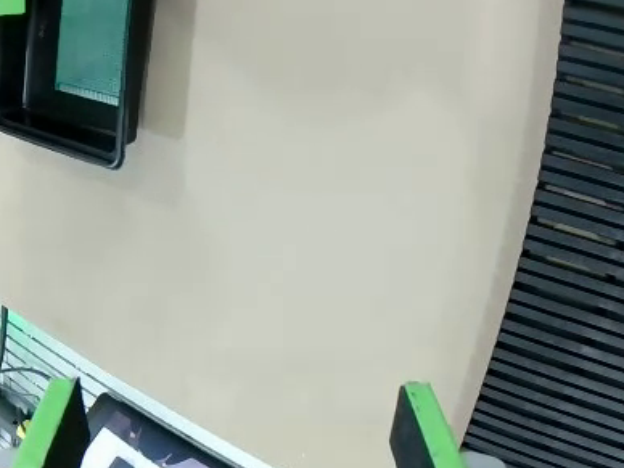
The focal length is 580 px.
Input: As seen in the photo, which lies farther from the camera: pixel 176,386 or pixel 402,61?
Output: pixel 176,386
Input: Please tell me the depth of pixel 525,373 as seen from the camera.
Output: roughly 26.6 centimetres
Input: Is pixel 526,119 nearer to the camera than pixel 180,131, or the other way round?
Output: pixel 526,119
Input: Find the distance between pixel 560,293 and the camera.
Output: roughly 24.9 centimetres
